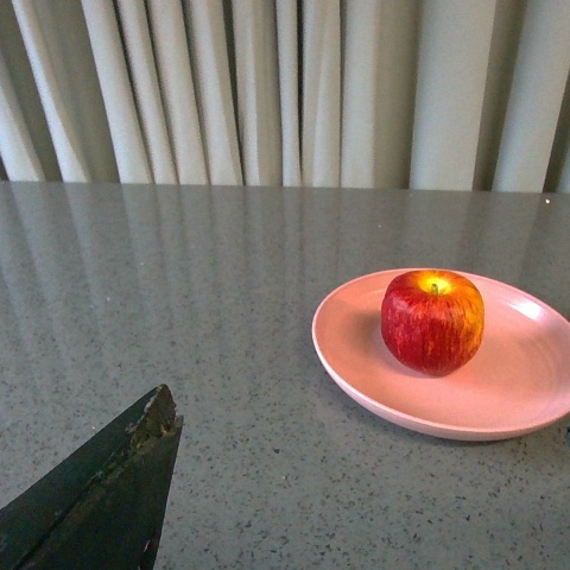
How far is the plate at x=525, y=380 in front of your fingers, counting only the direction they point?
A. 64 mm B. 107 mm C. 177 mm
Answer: C
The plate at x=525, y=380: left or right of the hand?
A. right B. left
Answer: A
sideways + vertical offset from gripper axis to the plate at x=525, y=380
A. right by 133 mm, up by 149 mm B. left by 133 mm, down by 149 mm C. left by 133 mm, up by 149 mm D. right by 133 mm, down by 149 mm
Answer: D
